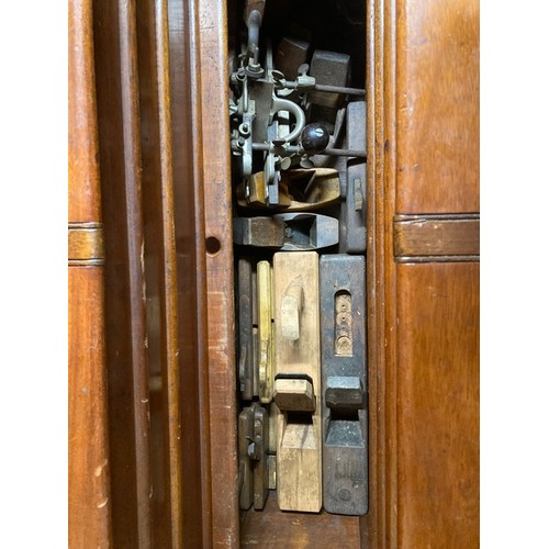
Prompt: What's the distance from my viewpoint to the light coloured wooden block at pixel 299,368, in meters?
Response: About 0.802 m.

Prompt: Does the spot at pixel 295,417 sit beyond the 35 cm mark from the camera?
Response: Yes

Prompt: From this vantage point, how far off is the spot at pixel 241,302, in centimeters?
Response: Roughly 81.3 cm.

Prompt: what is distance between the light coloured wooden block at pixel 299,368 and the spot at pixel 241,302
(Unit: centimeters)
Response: roughly 14.3 cm

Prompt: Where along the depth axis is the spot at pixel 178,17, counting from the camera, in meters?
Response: 0.687 m.

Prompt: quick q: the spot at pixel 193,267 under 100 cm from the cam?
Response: Yes

